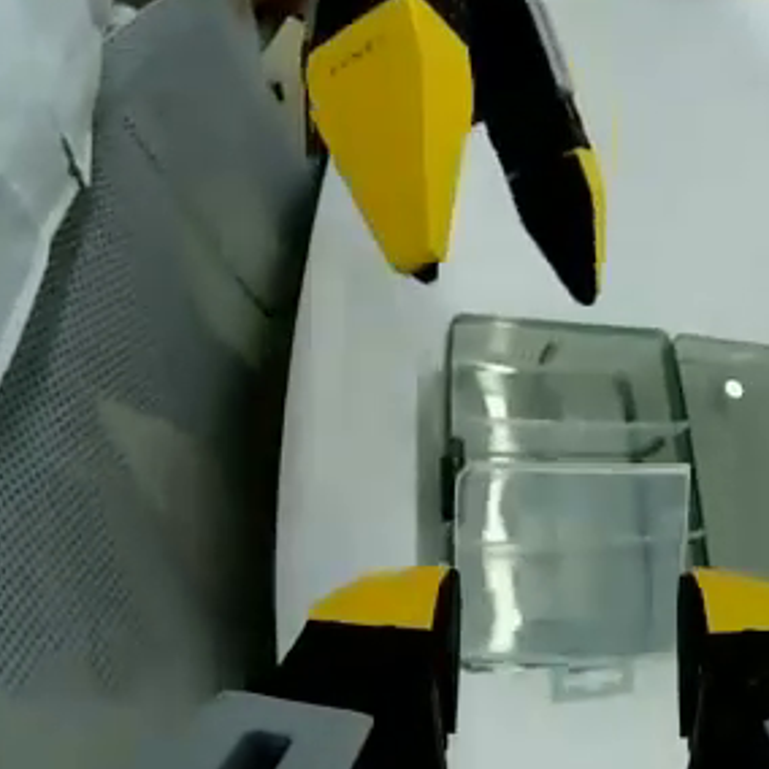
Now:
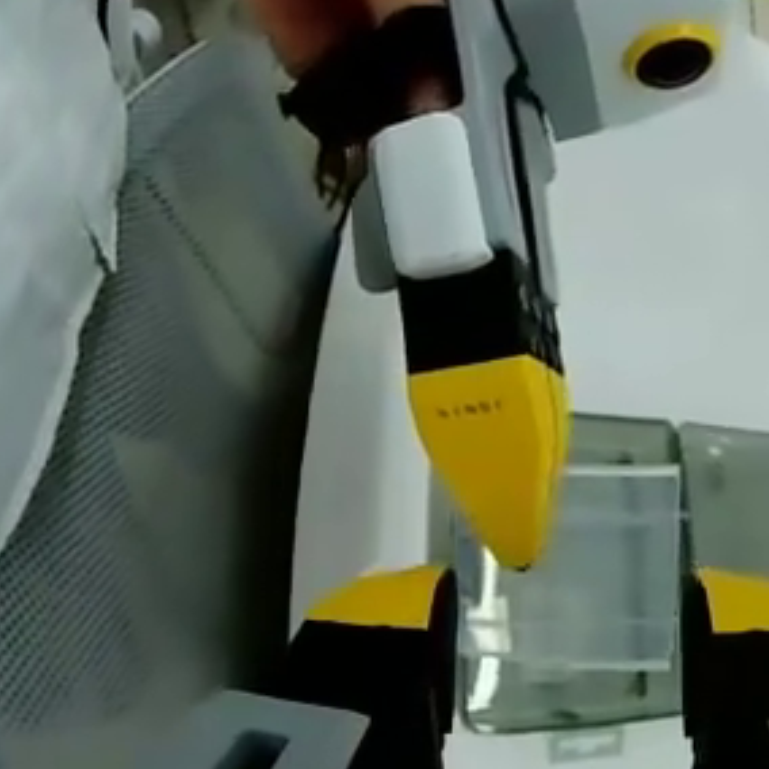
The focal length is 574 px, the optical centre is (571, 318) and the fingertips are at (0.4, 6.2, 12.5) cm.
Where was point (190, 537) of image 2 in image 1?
[176, 496]
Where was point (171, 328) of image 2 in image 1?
[154, 273]
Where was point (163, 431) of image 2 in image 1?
[147, 380]
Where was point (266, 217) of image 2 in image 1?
[255, 170]
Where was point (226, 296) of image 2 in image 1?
[210, 244]
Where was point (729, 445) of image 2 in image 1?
[730, 359]
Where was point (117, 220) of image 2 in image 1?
[93, 145]
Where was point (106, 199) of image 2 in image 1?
[81, 117]
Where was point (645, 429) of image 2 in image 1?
[639, 340]
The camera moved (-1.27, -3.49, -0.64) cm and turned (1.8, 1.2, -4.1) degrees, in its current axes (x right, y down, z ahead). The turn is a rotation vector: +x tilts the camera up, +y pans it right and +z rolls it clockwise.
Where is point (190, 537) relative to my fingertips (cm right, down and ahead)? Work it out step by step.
In image 1: (176, 496)
Lens distortion: too large to triangulate
Estimated depth: about 20.6 cm
Right of the camera: about -17.4 cm
Down from the camera: about 10.0 cm
From the fingertips = (right, down, depth) - fingertips = (-17.4, 10.0, 20.6) - (0.4, 6.2, 12.5) = (-17.8, 3.8, 8.1) cm
Would closing now pinch that exact spot? no
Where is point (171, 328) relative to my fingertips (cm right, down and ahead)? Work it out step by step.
In image 1: (154, 273)
Lens distortion: too large to triangulate
Estimated depth: about 21.5 cm
Right of the camera: about -18.1 cm
Down from the camera: about 0.5 cm
From the fingertips = (right, down, depth) - fingertips = (-18.1, 0.5, 21.5) - (0.4, 6.2, 12.5) = (-18.5, -5.7, 9.0) cm
Would closing now pinch that exact spot? no
